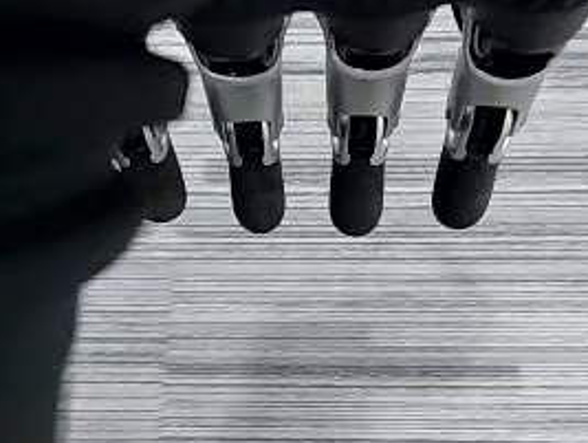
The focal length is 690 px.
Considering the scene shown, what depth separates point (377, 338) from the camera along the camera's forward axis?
627 millimetres

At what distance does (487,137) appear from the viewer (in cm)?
16.8

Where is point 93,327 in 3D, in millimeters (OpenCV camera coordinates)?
(-187, 98, 647)

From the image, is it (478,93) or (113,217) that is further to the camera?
(478,93)

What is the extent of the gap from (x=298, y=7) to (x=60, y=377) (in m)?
0.051

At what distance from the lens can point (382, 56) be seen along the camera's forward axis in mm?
146

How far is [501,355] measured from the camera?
613mm

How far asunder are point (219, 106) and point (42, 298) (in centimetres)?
10.3

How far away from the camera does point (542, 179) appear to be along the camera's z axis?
0.687m

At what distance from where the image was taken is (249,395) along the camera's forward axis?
610 mm

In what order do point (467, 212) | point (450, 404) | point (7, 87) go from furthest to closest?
point (450, 404) > point (467, 212) > point (7, 87)

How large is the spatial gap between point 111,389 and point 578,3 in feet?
1.930

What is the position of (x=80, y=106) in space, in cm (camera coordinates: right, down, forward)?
(-1.7, -0.9, 5.9)

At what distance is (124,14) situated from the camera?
0.061 meters

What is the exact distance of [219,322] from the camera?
0.642 meters

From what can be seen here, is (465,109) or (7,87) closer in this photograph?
(7,87)

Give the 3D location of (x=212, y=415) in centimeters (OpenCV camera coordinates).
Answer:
(-7.3, 17.2, 60.4)

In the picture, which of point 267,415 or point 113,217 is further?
point 267,415

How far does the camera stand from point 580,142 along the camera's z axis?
2.303 ft

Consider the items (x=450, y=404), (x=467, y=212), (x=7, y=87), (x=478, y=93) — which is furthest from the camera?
(x=450, y=404)

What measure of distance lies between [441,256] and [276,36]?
0.546m

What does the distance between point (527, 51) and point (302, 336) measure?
52.8 cm

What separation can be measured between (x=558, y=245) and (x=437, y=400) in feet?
0.615
